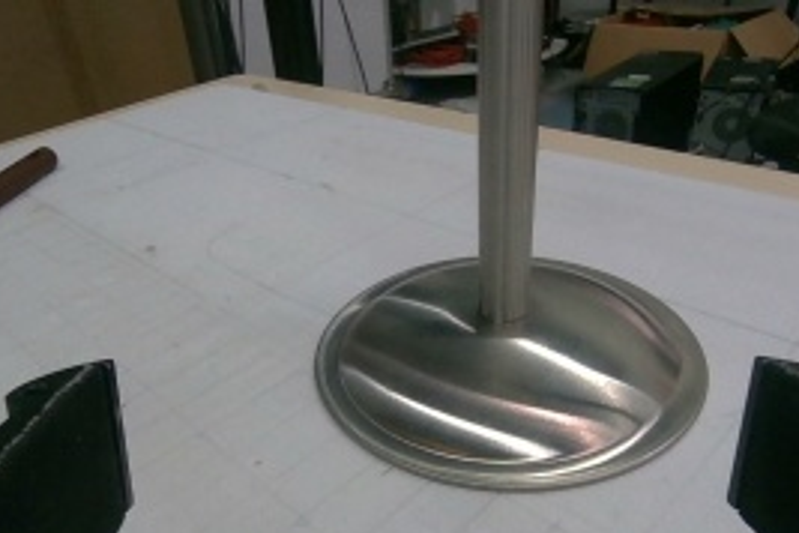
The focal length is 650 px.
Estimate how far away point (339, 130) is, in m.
0.512
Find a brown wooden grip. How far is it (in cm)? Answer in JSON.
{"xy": [13, 181], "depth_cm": 46.4}
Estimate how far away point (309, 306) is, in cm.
30.1
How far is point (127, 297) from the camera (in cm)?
32.5
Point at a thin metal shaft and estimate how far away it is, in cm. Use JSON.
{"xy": [501, 91], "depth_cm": 20.3}
